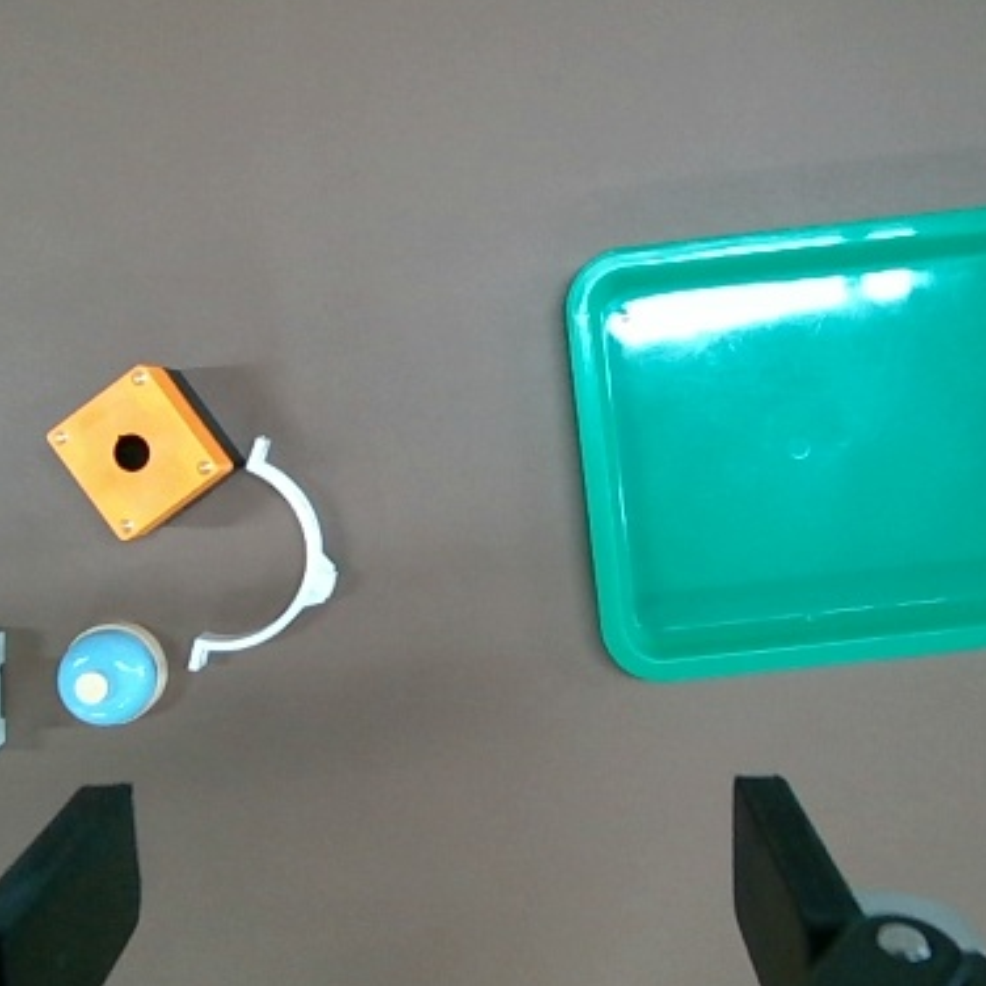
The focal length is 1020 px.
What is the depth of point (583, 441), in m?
0.618
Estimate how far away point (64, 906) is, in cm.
12.5
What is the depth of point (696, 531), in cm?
63.9
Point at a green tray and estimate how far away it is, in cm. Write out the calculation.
Pixel: (858, 431)
Endpoints: (836, 227), (882, 657)
Span in the image = sqrt((882 - 836)^2 + (657 - 227)^2) = 432 px
Actual span ≈ 26.2 cm
Depth = focal length * actual span / span in the image = 1020 * 26.2 / 432 = 61.9 cm
